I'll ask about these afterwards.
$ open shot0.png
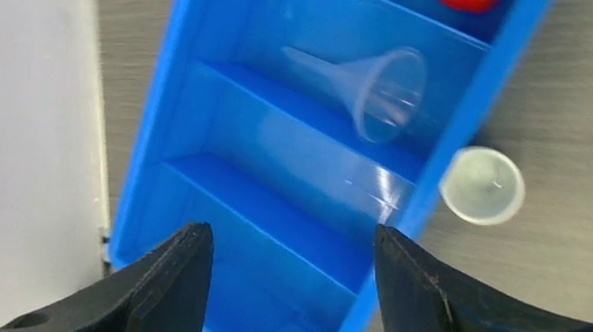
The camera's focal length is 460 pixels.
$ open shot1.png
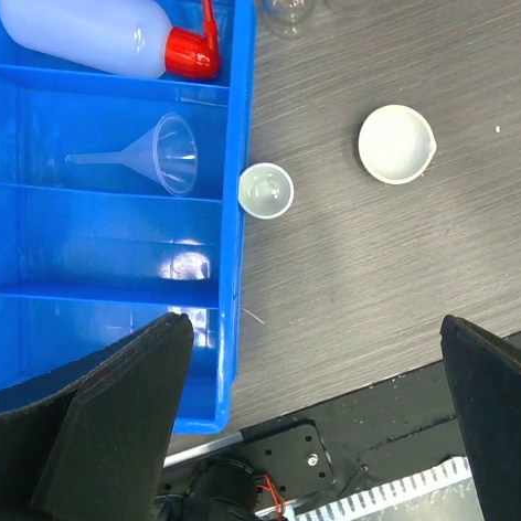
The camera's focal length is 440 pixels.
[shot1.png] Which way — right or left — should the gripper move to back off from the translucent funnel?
right
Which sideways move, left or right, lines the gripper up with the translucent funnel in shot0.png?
right
